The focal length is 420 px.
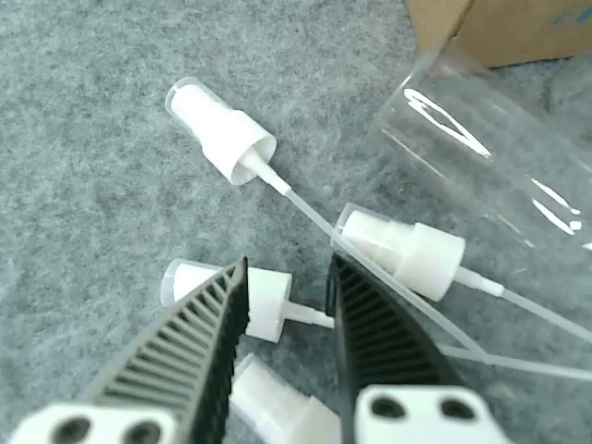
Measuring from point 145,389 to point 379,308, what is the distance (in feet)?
0.193

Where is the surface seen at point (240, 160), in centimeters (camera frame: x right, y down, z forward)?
(-2.1, -2.6, 16.1)

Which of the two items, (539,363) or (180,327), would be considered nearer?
(180,327)

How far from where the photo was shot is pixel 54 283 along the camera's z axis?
0.572 feet

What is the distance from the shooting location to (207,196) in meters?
0.179

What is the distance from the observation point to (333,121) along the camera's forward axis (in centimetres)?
18.4

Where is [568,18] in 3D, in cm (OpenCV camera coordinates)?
(10.0, -7.7, 15.2)

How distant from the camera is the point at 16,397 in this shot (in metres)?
0.163

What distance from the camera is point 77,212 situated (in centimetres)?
18.3

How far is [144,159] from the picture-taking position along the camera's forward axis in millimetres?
188

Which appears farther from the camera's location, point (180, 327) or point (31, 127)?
point (31, 127)

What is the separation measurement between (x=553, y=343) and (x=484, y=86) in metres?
0.099

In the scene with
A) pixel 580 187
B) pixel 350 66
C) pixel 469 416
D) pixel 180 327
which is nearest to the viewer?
pixel 469 416

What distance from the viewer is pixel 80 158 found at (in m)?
0.192

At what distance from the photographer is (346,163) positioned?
17.8 cm

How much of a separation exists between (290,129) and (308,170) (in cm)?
2.1

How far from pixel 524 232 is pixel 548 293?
0.075 feet
